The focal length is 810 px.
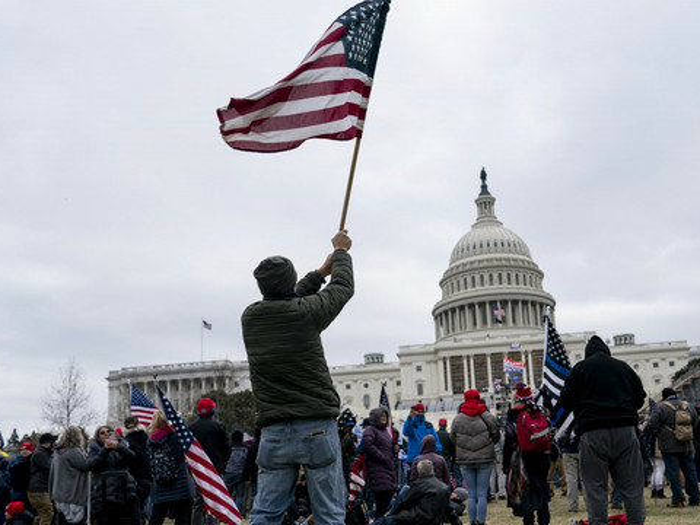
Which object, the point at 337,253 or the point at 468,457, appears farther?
the point at 468,457

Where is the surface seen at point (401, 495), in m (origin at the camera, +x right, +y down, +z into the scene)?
(0.54, 2.42, 8.39)

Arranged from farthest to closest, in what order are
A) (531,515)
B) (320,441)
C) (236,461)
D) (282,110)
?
(236,461) → (531,515) → (282,110) → (320,441)

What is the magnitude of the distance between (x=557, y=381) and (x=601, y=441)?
3456mm

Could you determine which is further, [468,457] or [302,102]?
[468,457]

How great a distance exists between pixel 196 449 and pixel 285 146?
440cm

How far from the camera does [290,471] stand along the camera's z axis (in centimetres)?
568

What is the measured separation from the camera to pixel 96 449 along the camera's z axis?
412 inches

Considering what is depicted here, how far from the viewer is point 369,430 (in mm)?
11128

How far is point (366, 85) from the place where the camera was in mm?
7398

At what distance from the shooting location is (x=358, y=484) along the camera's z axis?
1147cm

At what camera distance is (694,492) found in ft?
43.9

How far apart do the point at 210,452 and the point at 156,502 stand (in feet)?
3.88

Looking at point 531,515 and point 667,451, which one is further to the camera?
point 667,451

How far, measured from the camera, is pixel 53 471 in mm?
10733

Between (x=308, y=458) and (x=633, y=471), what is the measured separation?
384 centimetres

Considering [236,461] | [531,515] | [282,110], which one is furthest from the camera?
[236,461]

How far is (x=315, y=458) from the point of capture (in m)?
5.56

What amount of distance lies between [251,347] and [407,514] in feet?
10.5

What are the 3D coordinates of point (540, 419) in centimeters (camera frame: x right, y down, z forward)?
(251, 206, 1053)

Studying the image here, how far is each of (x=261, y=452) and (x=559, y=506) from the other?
11.3 m

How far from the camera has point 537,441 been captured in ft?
34.1

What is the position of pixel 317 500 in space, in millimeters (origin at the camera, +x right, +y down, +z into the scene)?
(-223, 1636, 5573)
